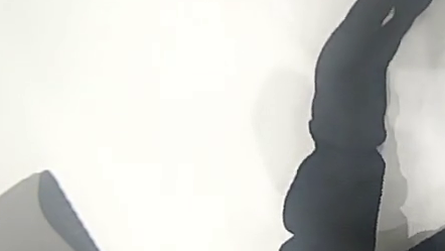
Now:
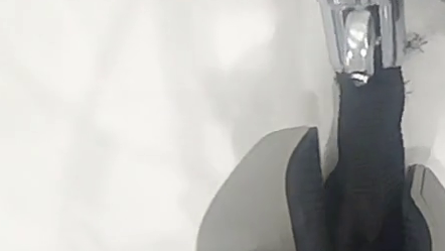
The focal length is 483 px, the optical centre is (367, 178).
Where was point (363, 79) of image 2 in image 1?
moved
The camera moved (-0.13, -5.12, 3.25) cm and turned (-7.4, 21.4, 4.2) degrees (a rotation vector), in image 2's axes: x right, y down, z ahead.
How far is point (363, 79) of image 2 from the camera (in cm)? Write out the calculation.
In image 1: it moved, so can't triangulate
Depth by eye ≈ 11.1 cm
